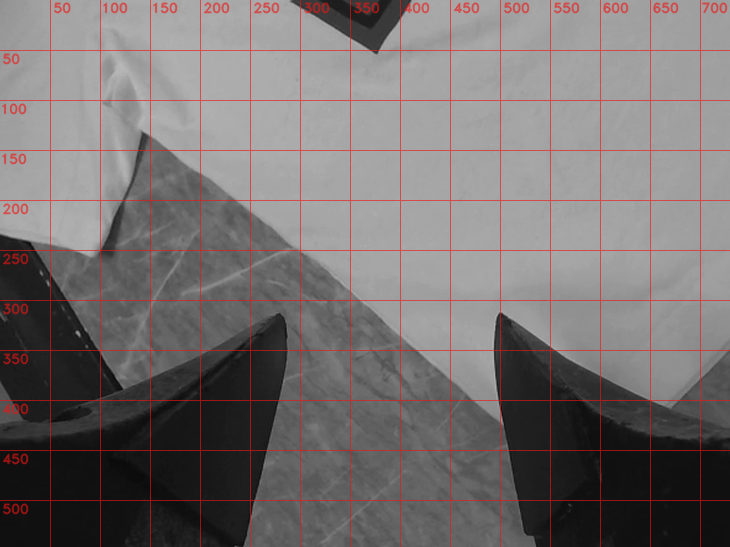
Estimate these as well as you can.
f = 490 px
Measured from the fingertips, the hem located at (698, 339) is 154 mm away.
